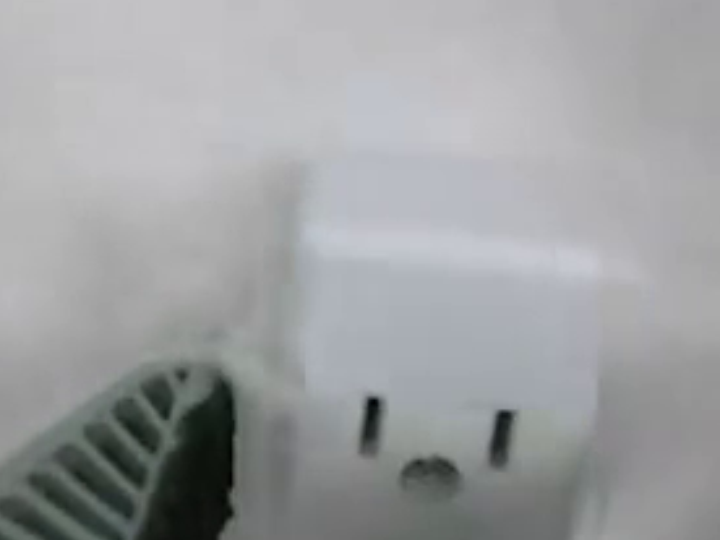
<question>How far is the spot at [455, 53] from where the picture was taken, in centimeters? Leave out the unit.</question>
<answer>11.4</answer>
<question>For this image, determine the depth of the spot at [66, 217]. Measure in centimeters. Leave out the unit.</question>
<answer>12.2</answer>
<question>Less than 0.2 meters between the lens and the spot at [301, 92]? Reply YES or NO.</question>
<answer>YES</answer>
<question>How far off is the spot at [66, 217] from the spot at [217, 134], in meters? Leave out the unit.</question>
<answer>0.019</answer>
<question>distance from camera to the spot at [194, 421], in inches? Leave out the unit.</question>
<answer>4.5</answer>
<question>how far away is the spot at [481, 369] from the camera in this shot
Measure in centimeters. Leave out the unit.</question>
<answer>11.0</answer>
